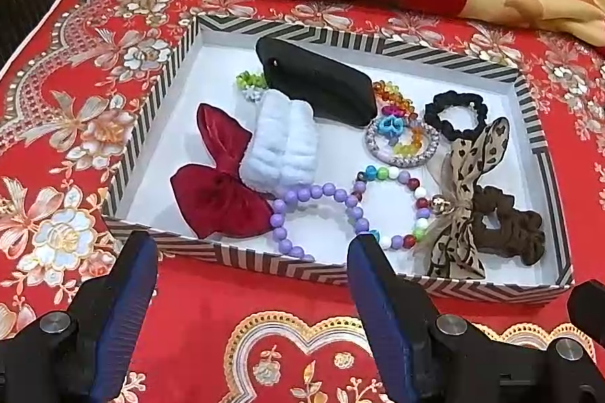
<question>If the picture were flipped upside down, would the brown scrunchie @ (520, 234) be above the white fluffy scrunchie @ (280, 156)?
a) yes
b) no</question>
<answer>a) yes</answer>
<question>Which way should the brown scrunchie @ (520, 234) slide to reach the farther side edge of the photo, left or right?
a) left
b) right</question>
<answer>a) left</answer>
<question>If this photo were mirrored horizontally, would the white fluffy scrunchie @ (280, 156) appear to the right or left of the brown scrunchie @ (520, 234)?
a) left
b) right</question>
<answer>b) right</answer>
